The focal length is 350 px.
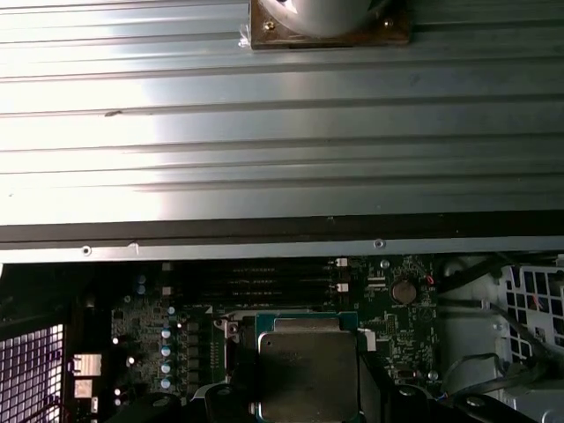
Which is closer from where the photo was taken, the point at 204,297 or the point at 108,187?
the point at 204,297

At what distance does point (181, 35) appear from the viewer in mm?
365

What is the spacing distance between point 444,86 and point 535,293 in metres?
0.211

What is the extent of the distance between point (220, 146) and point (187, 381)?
219mm

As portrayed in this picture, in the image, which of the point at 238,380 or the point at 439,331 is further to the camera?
the point at 439,331

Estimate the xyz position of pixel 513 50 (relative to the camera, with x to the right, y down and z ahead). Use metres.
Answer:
(0.237, -0.170, 0.353)

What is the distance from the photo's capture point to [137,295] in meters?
0.309

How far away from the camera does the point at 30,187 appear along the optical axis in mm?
354

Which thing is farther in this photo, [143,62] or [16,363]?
[143,62]

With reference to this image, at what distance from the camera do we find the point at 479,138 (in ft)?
1.130

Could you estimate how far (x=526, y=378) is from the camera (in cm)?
22.2

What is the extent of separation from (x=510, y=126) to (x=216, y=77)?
301 mm

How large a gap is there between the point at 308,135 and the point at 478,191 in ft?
0.579

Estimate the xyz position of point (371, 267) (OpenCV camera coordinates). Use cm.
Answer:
(7.8, 4.5, 30.6)

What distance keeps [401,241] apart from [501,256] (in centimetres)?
19.4

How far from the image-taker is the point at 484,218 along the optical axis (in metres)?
0.159

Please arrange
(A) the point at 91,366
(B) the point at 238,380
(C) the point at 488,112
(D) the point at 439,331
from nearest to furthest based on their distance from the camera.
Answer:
(B) the point at 238,380 < (A) the point at 91,366 < (D) the point at 439,331 < (C) the point at 488,112

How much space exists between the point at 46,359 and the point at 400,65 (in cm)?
40.4

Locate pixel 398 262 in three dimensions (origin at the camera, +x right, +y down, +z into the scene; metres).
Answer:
(0.102, 0.040, 0.306)

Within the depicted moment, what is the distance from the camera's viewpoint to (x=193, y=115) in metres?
0.355

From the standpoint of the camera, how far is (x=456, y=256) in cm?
32.0

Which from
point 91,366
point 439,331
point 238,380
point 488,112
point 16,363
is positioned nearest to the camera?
point 238,380

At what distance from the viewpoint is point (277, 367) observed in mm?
136
